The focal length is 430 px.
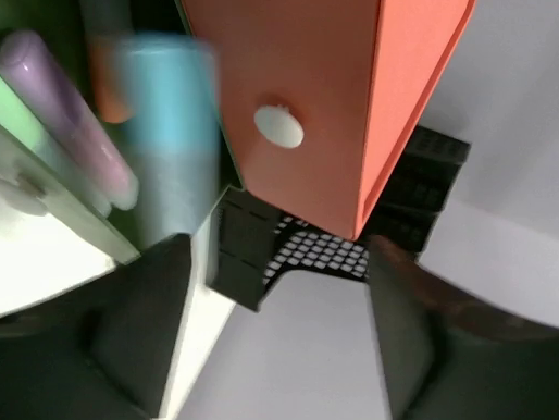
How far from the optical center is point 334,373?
795 mm

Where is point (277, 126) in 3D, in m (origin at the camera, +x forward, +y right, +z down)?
(0.169, -0.001, -0.033)

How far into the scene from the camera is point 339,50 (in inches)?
4.95

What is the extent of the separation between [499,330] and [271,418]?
81.1cm

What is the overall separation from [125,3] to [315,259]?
586 mm

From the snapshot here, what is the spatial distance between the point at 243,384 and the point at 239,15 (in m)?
0.786

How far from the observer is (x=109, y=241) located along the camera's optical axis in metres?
0.201

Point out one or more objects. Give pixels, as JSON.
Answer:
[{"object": "blurred blue highlighter", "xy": [172, 138]}]

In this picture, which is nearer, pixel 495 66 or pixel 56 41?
pixel 56 41

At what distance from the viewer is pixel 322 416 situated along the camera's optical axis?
778mm

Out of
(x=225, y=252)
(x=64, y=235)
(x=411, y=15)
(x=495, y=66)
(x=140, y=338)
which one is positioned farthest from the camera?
(x=225, y=252)

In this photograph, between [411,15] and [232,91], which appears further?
[232,91]

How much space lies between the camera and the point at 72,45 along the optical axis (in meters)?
0.194

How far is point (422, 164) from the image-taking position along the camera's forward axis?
66.4 cm

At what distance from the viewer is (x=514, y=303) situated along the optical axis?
773 mm

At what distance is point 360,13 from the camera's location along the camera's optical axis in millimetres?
110

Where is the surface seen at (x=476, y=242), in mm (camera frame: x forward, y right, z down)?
(818, 384, 62)

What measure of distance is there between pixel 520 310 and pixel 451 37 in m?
0.649
